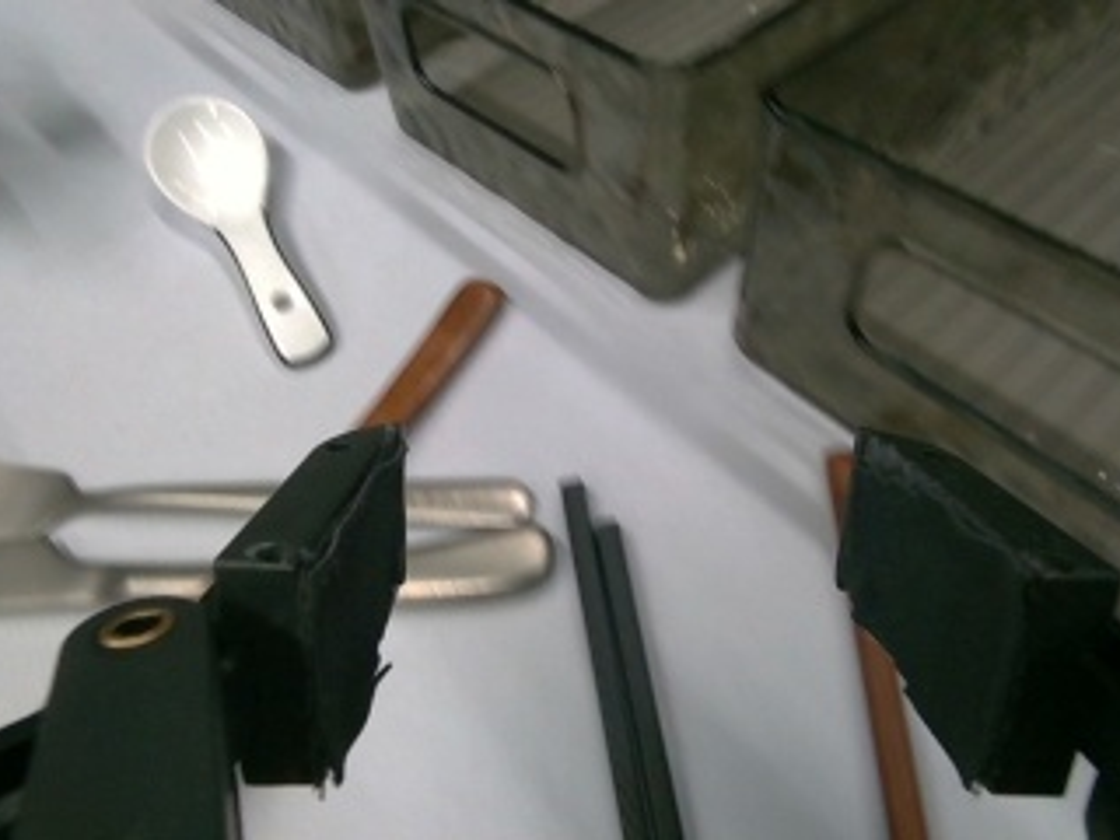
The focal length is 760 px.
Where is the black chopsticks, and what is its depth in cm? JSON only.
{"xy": [614, 684], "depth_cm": 16.4}
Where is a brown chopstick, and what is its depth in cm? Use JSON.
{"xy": [880, 698], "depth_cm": 15.8}
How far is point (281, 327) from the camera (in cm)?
23.3
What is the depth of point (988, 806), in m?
0.15
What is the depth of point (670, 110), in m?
0.18
